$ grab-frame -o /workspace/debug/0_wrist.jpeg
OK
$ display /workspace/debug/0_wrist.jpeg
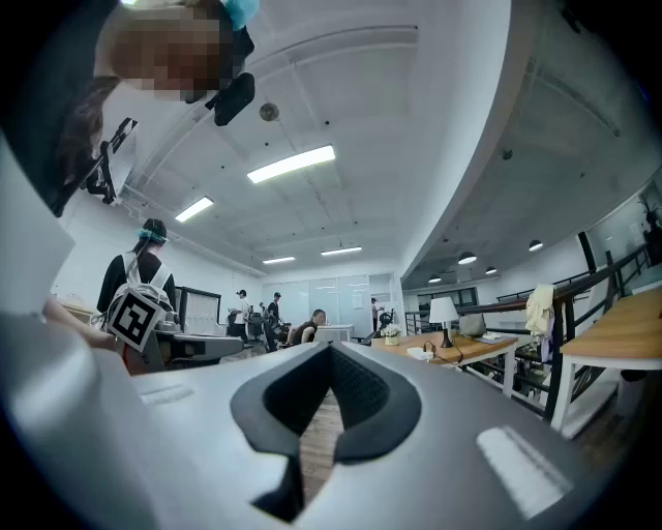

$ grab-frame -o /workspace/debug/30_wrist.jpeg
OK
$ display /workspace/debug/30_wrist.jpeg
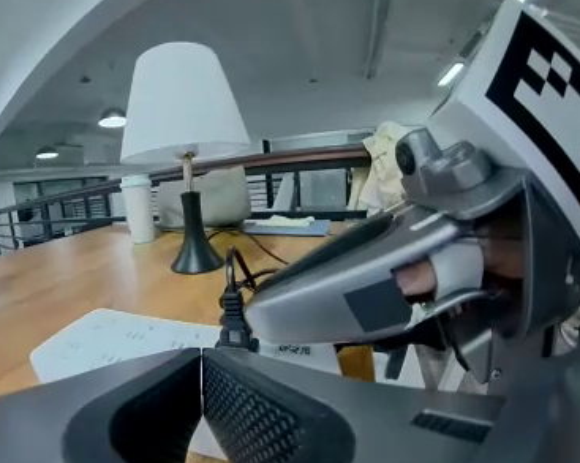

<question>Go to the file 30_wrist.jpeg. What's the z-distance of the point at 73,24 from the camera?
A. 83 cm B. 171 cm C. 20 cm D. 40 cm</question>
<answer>A</answer>
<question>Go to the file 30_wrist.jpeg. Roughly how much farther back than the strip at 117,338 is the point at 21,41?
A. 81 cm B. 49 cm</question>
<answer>A</answer>
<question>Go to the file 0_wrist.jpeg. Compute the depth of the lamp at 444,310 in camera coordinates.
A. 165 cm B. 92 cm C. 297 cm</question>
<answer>B</answer>
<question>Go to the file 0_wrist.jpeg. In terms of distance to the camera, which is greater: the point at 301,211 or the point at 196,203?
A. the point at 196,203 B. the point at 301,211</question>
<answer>B</answer>
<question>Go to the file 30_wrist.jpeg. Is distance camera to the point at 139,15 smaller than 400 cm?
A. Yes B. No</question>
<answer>A</answer>
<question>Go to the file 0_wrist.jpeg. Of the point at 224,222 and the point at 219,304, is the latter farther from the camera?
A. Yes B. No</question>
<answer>B</answer>
